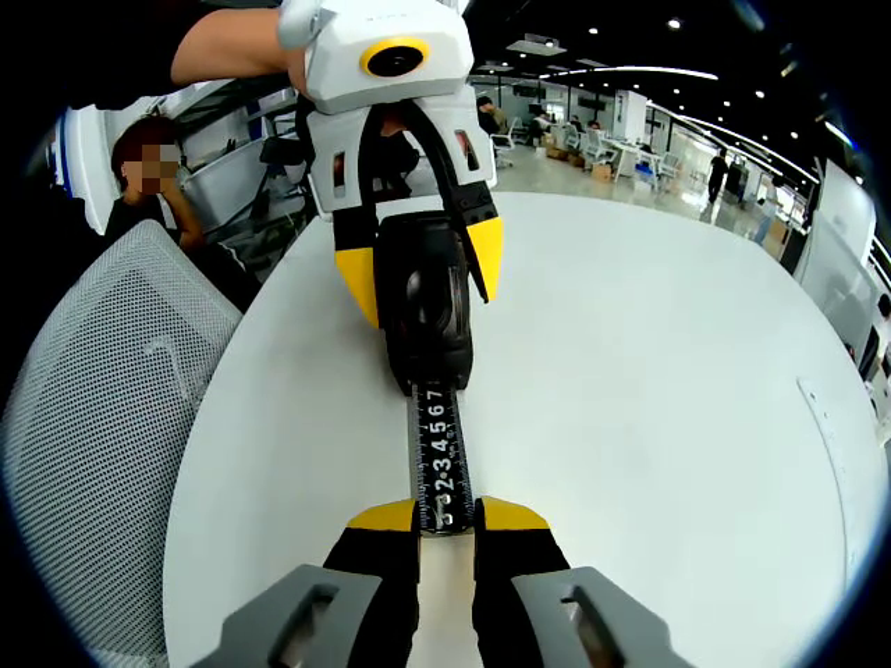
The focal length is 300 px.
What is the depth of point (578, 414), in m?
0.15
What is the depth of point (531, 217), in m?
0.36
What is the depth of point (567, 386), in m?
0.17
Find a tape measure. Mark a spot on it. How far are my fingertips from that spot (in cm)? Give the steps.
Where the fingertips would meet: pixel (458, 488), depth ≈ 12.5 cm
Tape measure: pixel (443, 493), depth ≈ 11.5 cm
Forward = object depth - fingertip depth = 11.5 - 12.5 = -1.0 cm
Right of the fingertips ≈ -0.7 cm
Down from the fingertips ≈ -0.3 cm
Straight-line distance = √(forward² + right² + down²) = √((-1.0)² + (-0.7)² + (-0.3)²) = 1.3 cm
